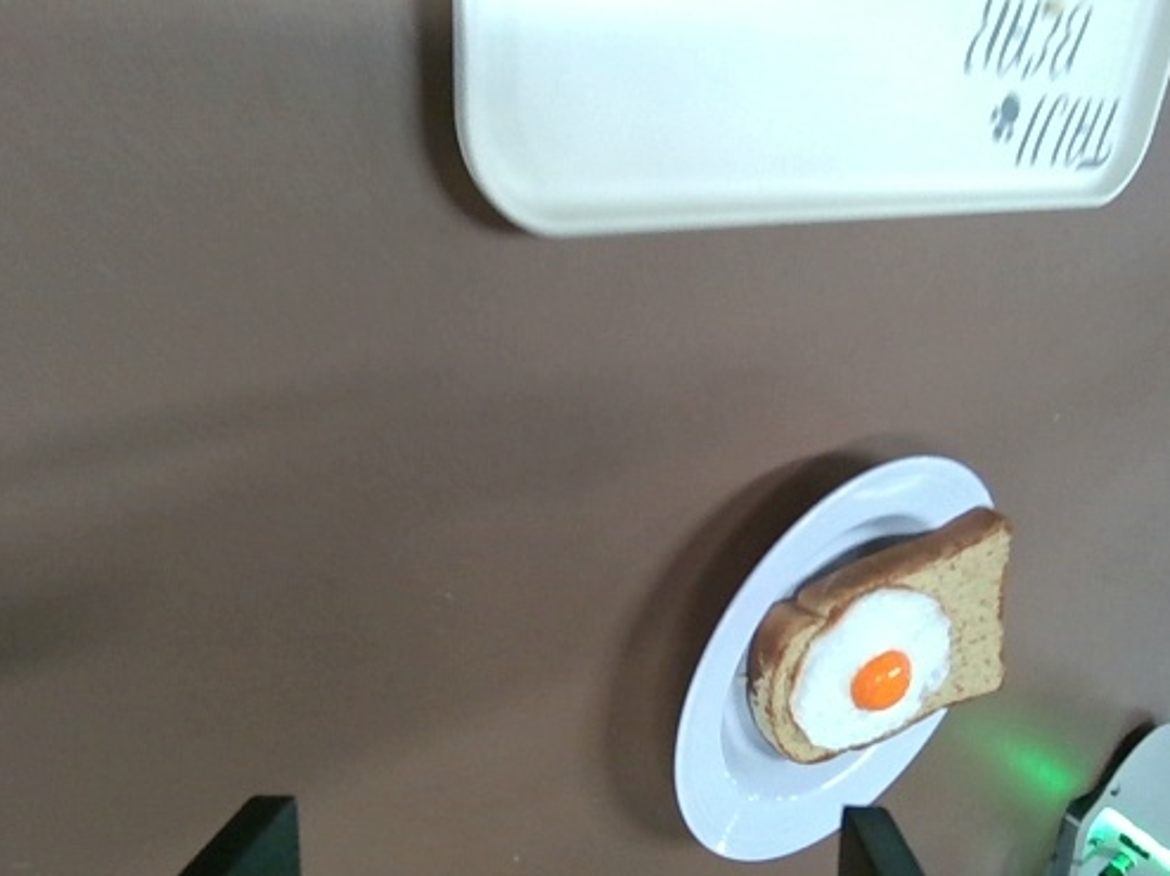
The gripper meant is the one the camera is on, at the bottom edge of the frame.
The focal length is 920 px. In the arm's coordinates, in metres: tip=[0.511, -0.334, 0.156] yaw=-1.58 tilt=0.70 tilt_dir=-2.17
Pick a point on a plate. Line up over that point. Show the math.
Plate: at (754, 806)
Where the gripper would land: (296, 529)
Offset right in the image ~ 0.185 m
Offset up in the image ~ -0.205 m
Image right, in the arm's axes = (cos(yaw), sin(yaw)) = (cos(-1.58), sin(-1.58)) = (-0.009, -1.000)
Image up, in the arm's axes = (-sin(yaw), cos(yaw)) = (1.000, -0.009)
Move = offset right * image right + offset up * image up = 0.185 * (-0.009, -1.000) + (-0.205) * (1.000, -0.009) = (-0.207, -0.183) m
Target = tip + move = (0.511, -0.334) + (-0.207, -0.183) = (0.304, -0.517) m
Distance to move = sqrt((-0.207)**2 + (-0.183)**2) = 0.276 m
Lined up before the move (within 0.02 m)? 0.276 >= 0.02, so no
